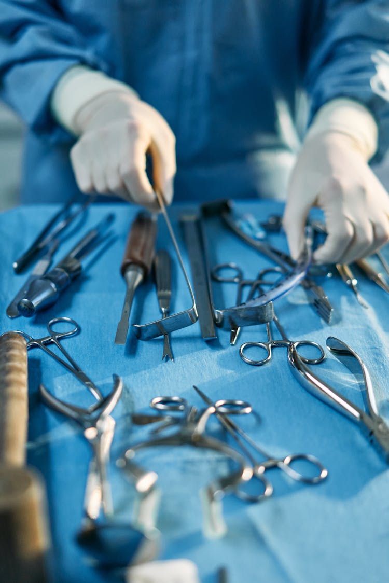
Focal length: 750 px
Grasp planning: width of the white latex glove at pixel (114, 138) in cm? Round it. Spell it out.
Twelve centimetres
